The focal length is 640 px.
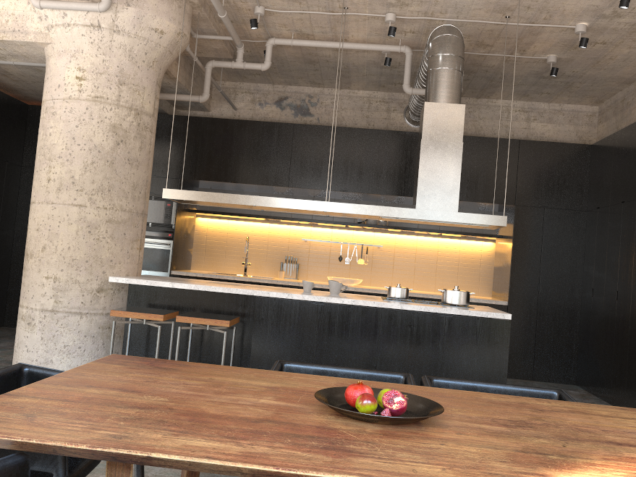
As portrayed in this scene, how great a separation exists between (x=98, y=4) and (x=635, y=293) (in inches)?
228

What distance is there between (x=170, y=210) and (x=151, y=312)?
10.8 feet

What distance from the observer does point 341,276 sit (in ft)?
30.5

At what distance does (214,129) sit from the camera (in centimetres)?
847

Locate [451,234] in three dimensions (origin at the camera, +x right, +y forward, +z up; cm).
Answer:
(182, 882, 6)

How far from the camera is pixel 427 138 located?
583 centimetres

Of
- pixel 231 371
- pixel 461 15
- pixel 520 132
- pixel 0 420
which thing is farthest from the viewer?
pixel 520 132

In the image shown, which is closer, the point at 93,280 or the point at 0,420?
the point at 0,420

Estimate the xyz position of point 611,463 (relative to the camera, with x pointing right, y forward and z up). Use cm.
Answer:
(83, 185, -64)

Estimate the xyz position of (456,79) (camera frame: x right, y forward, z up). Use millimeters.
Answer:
(1270, 5886, 1457)

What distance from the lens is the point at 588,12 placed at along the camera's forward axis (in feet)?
19.8

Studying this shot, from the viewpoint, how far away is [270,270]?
30.7 ft

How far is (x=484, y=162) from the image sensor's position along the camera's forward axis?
8221mm

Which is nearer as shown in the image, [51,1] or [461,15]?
[51,1]

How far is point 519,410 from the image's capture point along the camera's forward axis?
247cm

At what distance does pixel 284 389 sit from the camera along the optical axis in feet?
8.08

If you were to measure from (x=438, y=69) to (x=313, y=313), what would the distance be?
2.50 meters

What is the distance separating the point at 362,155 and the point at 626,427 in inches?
246

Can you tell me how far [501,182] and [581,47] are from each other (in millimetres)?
2228

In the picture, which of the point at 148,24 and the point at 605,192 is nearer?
the point at 148,24

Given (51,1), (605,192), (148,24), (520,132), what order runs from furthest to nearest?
(520,132) > (605,192) > (148,24) > (51,1)

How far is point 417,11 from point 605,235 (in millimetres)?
3401

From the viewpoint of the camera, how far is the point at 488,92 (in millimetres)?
8936
